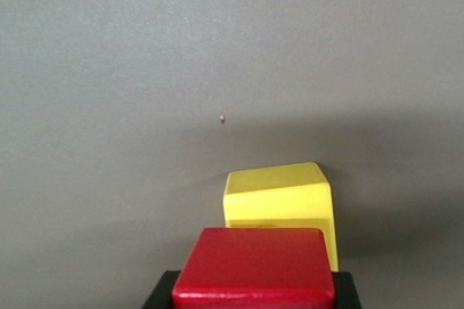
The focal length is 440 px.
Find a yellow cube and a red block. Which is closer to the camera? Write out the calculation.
Yellow cube: pixel (279, 196), depth ≈ 18.5 cm
Red block: pixel (254, 305), depth ≈ 13.3 cm
Comparison: 13.3 < 18.5
Closer: red block
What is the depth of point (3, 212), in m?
0.233
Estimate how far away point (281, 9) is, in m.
0.226
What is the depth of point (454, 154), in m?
0.244
